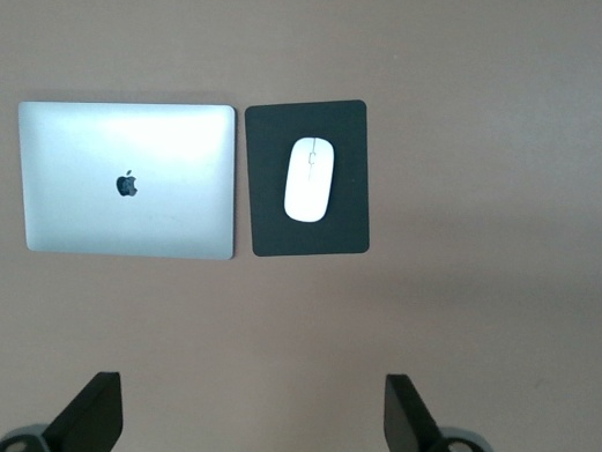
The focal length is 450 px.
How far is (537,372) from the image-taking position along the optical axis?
0.66m

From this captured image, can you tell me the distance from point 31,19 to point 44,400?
561 millimetres

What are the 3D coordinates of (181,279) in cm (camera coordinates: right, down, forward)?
(-17.3, 7.7, 64.2)

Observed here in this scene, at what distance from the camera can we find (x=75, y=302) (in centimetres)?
64.9

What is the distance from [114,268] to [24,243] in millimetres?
139

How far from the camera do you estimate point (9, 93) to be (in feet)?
1.98

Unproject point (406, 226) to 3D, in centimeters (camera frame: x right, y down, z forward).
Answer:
(14.5, 0.0, 62.9)

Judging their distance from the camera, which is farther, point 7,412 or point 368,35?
point 7,412

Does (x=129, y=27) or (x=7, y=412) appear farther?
(x=7, y=412)

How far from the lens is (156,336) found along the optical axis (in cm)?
65.6

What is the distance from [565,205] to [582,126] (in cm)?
10.6

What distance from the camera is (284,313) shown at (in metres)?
0.65

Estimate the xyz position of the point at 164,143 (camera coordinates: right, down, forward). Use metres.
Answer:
(-0.187, -0.112, 0.606)

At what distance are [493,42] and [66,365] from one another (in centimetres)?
76.3

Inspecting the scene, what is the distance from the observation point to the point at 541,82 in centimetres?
59.8

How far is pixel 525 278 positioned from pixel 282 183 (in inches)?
14.36

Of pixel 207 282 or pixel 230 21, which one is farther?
pixel 207 282

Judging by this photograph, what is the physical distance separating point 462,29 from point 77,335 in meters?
0.69

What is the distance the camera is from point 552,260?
63.4 cm

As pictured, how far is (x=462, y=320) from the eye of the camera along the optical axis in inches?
25.54

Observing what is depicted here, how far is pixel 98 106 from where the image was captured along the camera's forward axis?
0.60 meters
